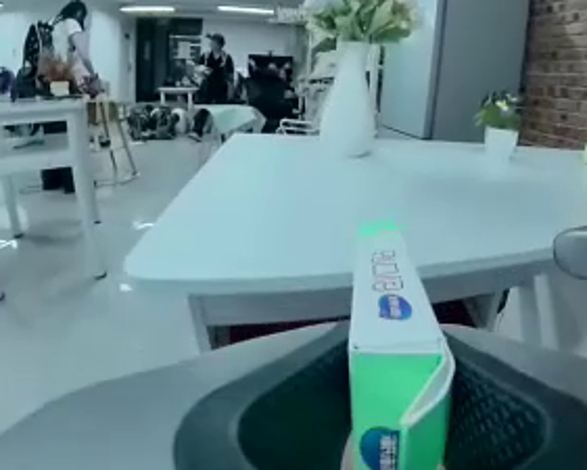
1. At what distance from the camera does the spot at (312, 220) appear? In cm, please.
31.9 cm
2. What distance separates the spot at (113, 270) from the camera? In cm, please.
159.1 cm
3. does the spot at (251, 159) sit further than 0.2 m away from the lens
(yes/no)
yes
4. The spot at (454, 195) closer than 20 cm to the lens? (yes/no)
no
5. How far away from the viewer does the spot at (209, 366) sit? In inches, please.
3.9 in
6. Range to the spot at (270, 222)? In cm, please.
31.3 cm
